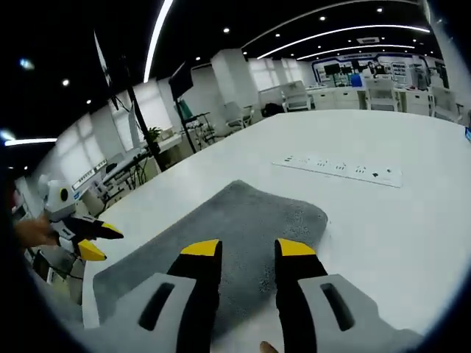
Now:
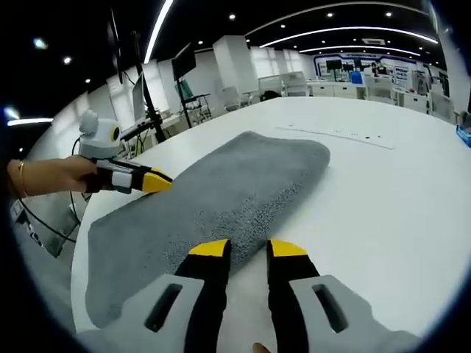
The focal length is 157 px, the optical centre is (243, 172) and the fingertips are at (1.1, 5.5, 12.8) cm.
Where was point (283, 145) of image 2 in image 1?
[275, 204]
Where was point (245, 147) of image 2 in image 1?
[234, 203]
